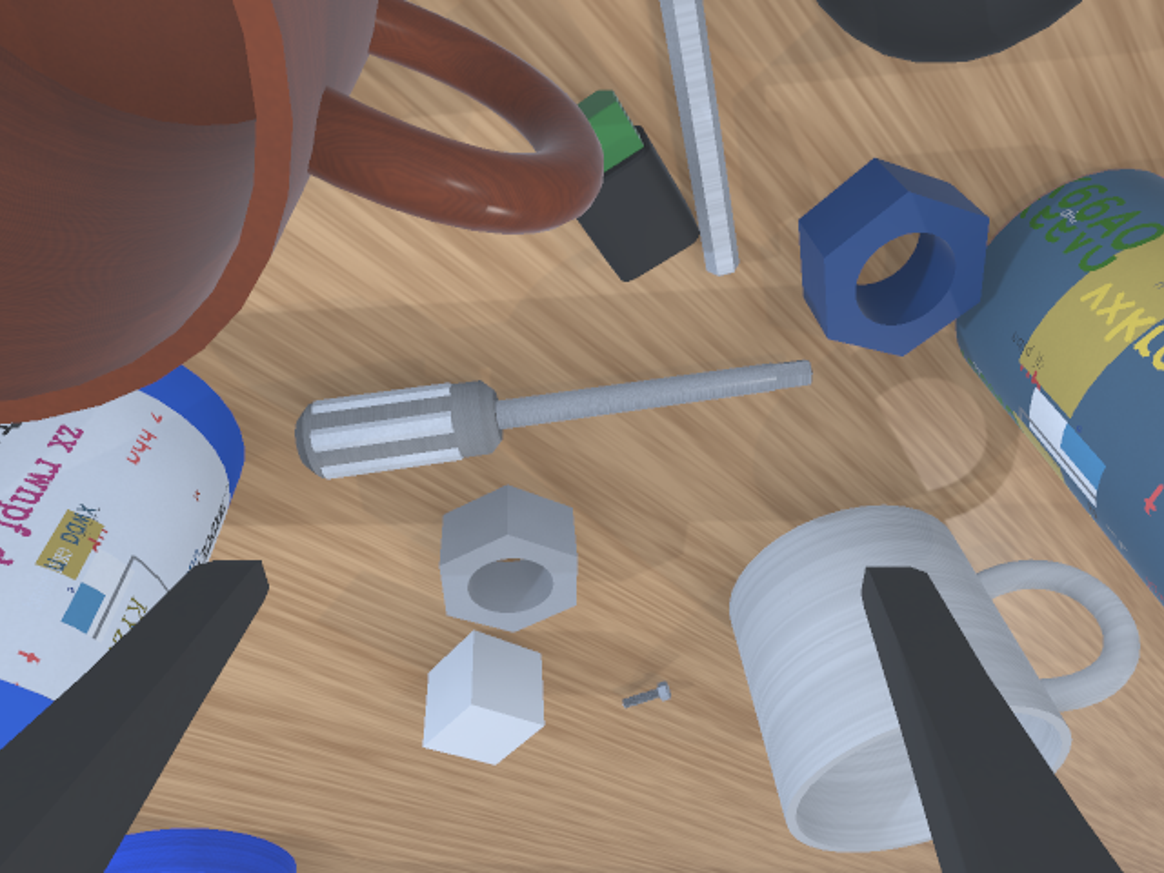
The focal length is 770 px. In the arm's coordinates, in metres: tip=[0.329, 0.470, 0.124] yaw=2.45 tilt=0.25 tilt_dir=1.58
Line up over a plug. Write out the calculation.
Plug: at (633, 195)
Going straight down, the gripper lands at: (534, 188)
Offset right in the image: about 0.020 m
Offset up in the image: about 0.005 m
Image right, in the arm's axes = (cos(yaw), sin(yaw)) = (cos(2.45), sin(2.45)) = (-0.770, 0.638)
Image up, in the arm's axes = (-sin(yaw), cos(yaw)) = (-0.638, -0.770)
Move = offset right * image right + offset up * image up = 0.020 * (-0.770, 0.638) + 0.005 * (-0.638, -0.770) = (-0.019, 0.009) m
Target = tip + move = (0.329, 0.470) + (-0.019, 0.009) = (0.310, 0.479) m
Distance to move = sqrt((-0.019)^2 + 0.009^2) = 0.021 m
Already lined up (within 0.02 m)? 0.021 >= 0.02, so no
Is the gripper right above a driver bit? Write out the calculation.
Driver bit: at (701, 131)
Going straight down, the gripper lands at: (534, 188)
Offset right in the image: about 0.035 m
Offset up in the image: about 0.014 m
Image right, in the arm's axes = (cos(yaw), sin(yaw)) = (cos(2.45), sin(2.45)) = (-0.770, 0.638)
Image up, in the arm's axes = (-sin(yaw), cos(yaw)) = (-0.638, -0.770)
Move = offset right * image right + offset up * image up = 0.035 * (-0.770, 0.638) + 0.014 * (-0.638, -0.770) = (-0.036, 0.012) m
Target = tip + move = (0.329, 0.470) + (-0.036, 0.012) = (0.293, 0.482) m
Distance to move = sqrt((-0.036)^2 + 0.012^2) = 0.038 m
Lined up (within 0.02 m)? 0.038 >= 0.02, so no
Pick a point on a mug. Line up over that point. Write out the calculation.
Mug: at (844, 684)
Going straight down, the gripper lands at: (534, 188)
Offset right in the image: about 0.073 m
Offset up in the image: about -0.125 m
Image right, in the arm's axes = (cos(yaw), sin(yaw)) = (cos(2.45), sin(2.45)) = (-0.770, 0.638)
Image up, in the arm's axes = (-sin(yaw), cos(yaw)) = (-0.638, -0.770)
Move = offset right * image right + offset up * image up = 0.073 * (-0.770, 0.638) + (-0.125) * (-0.638, -0.770) = (0.024, 0.143) m
Target = tip + move = (0.329, 0.470) + (0.024, 0.143) = (0.353, 0.613) m
Distance to move = sqrt(0.024^2 + 0.143^2) = 0.145 m
Already lined up (within 0.02 m)? 0.145 >= 0.02, so no
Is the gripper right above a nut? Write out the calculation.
Nut: at (917, 284)
Going straight down, the gripper lands at: (534, 188)
Offset right in the image: about 0.093 m
Offset up in the image: about -0.026 m
Image right, in the arm's axes = (cos(yaw), sin(yaw)) = (cos(2.45), sin(2.45)) = (-0.770, 0.638)
Image up, in the arm's axes = (-sin(yaw), cos(yaw)) = (-0.638, -0.770)
Move = offset right * image right + offset up * image up = 0.093 * (-0.770, 0.638) + (-0.026) * (-0.638, -0.770) = (-0.055, 0.079) m
Target = tip + move = (0.329, 0.470) + (-0.055, 0.079) = (0.274, 0.549) m
Distance to move = sqrt((-0.055)^2 + 0.079^2) = 0.096 m
Lined up (within 0.02 m)? 0.096 >= 0.02, so no
